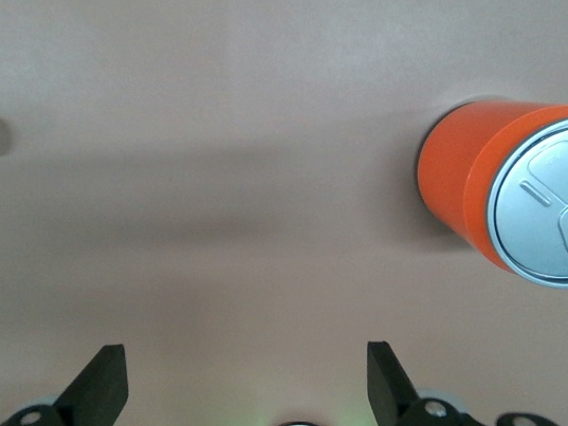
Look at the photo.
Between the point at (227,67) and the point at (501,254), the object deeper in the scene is the point at (227,67).
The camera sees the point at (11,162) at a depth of 594mm.
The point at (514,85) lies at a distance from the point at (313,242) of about 347mm.
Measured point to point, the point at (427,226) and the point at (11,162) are 624mm apart.
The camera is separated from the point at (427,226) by 603mm.
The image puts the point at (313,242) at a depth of 616mm.
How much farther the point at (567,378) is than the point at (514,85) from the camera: 128mm.
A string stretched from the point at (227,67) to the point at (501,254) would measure 399mm.
